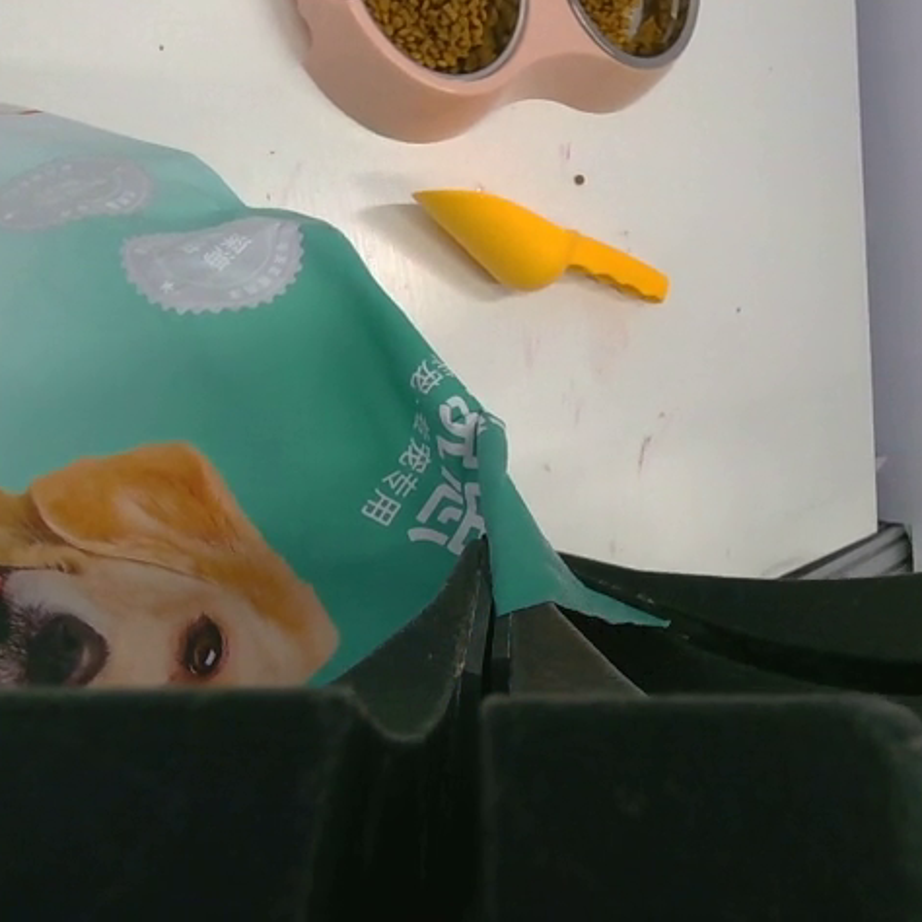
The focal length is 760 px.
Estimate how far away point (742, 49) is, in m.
0.66
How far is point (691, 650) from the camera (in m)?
0.15
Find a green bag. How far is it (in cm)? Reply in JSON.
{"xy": [139, 343], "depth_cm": 19.3}
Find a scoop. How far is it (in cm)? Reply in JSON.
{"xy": [516, 246], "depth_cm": 46.8}
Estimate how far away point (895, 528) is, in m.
0.88
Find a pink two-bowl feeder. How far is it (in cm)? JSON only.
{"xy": [555, 51], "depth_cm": 47.7}
